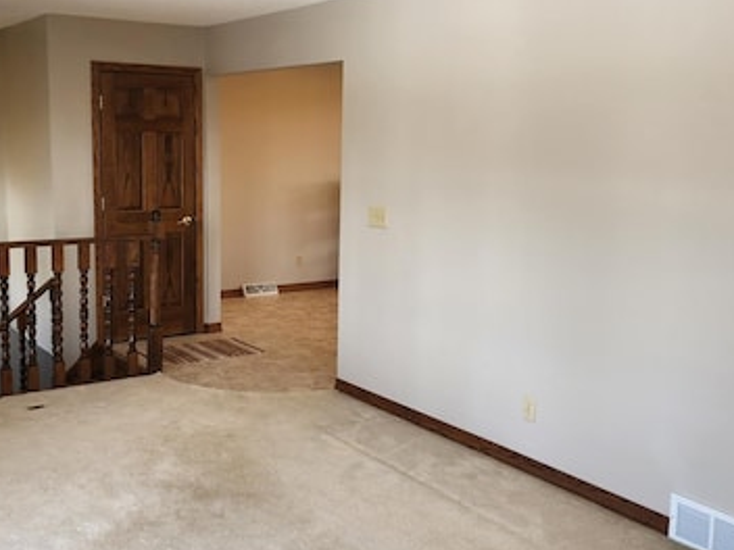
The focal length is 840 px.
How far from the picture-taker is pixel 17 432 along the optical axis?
406cm

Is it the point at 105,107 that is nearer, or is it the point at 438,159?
the point at 438,159

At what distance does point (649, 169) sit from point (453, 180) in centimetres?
108

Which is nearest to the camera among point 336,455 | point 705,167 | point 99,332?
point 705,167

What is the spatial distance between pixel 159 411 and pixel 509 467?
6.12 ft

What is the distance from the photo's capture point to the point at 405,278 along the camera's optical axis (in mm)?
4505

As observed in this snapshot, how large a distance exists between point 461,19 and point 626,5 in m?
0.90

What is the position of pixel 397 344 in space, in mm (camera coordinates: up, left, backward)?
(-380, -158, -4602)

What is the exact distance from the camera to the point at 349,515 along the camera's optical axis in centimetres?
333

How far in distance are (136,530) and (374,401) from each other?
6.34 feet

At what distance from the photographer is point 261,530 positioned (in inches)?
124

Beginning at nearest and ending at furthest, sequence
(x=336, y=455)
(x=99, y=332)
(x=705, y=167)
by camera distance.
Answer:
(x=705, y=167) → (x=336, y=455) → (x=99, y=332)

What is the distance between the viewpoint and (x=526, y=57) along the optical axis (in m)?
3.72

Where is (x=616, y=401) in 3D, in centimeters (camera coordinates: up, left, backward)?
(-51, -99, -350)

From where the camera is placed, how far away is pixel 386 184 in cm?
456

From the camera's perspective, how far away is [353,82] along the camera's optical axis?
15.4 feet

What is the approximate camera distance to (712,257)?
3103mm

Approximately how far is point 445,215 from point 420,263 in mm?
320

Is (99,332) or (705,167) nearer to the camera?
(705,167)

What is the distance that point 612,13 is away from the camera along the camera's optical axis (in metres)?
3.36

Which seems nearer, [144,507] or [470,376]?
[144,507]

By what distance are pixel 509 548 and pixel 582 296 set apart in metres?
1.08

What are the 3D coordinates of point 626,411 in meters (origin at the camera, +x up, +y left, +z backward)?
(-0.54, -1.02, -3.46)
